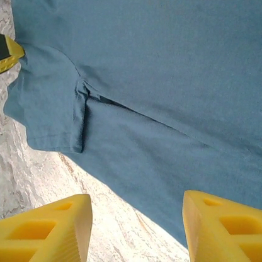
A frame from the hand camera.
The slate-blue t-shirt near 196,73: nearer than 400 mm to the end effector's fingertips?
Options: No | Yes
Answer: Yes
